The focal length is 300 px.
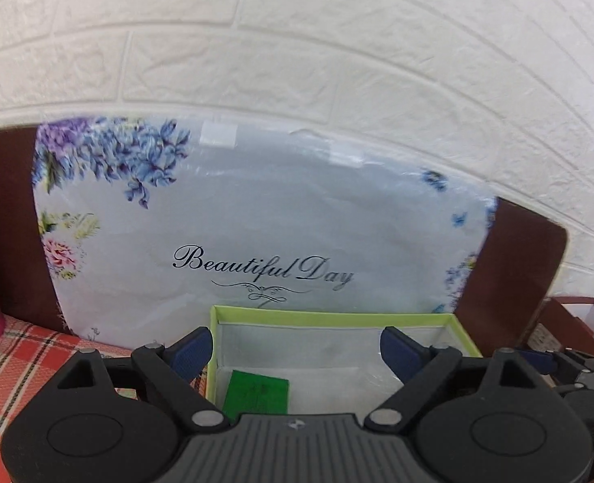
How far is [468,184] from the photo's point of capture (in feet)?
0.91

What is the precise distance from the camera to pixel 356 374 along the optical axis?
12.88 inches

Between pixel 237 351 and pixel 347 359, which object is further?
pixel 347 359

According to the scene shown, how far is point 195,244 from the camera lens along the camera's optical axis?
26.1 centimetres

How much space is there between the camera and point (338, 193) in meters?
0.26

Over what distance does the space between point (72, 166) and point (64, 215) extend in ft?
0.16

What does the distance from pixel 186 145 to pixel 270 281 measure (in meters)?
0.15

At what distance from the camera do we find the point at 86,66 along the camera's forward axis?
195mm

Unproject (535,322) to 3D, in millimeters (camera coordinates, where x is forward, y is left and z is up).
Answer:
(413, -441, -143)

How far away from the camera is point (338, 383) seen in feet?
1.03

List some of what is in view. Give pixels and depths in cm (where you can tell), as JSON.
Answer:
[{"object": "checked cloth", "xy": [24, 360]}, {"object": "green-rimmed box", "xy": [332, 318], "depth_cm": 29.5}]

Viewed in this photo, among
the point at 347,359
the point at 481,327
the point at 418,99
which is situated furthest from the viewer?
the point at 481,327

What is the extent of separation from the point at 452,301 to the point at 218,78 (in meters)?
0.35

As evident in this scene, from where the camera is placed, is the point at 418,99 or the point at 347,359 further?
the point at 347,359

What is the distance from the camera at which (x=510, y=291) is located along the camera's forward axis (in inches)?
13.52

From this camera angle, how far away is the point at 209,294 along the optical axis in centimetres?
28.7

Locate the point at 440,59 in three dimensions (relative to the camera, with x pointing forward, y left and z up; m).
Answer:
(0.231, -0.140, 0.181)

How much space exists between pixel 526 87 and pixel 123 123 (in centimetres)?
42.7
